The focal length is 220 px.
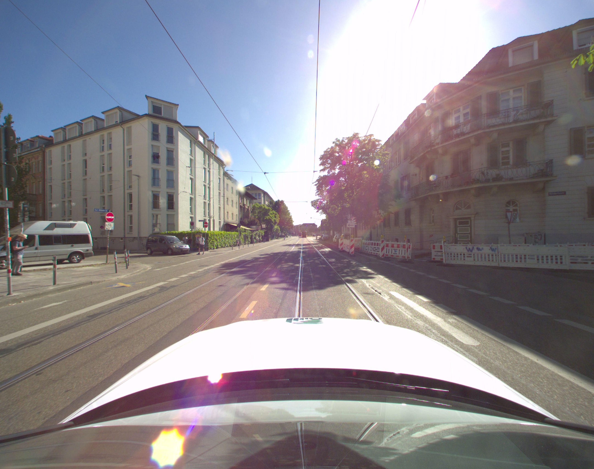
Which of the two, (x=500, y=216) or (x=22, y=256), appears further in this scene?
(x=500, y=216)

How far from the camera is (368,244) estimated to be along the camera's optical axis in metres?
18.0

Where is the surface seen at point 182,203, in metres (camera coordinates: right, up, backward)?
(-15.27, 3.84, -28.58)

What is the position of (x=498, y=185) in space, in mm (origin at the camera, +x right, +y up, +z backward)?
(11969, 2877, -13478)

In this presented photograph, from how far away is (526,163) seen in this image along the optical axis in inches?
527

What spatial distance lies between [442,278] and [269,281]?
19.0 ft

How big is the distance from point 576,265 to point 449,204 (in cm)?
808

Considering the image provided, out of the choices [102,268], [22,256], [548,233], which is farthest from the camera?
[548,233]

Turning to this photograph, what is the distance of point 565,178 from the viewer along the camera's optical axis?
1259 centimetres

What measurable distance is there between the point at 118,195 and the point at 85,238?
52.1 feet

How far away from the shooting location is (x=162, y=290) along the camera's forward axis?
6.34 metres

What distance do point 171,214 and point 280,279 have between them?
25295 millimetres

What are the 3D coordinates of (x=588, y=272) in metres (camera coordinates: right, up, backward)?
(11.31, -1.53, -8.75)

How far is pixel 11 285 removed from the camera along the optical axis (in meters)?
6.93

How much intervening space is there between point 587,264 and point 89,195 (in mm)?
46110

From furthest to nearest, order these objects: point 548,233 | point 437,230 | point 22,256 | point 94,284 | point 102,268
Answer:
point 437,230 → point 548,233 → point 102,268 → point 22,256 → point 94,284

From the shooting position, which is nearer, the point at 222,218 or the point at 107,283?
the point at 107,283

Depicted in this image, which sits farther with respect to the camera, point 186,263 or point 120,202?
point 120,202

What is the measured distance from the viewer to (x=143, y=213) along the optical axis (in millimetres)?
26106

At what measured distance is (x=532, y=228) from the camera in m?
13.4

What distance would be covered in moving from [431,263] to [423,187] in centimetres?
1009

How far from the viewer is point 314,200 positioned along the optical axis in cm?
4338

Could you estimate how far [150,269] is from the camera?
11192mm
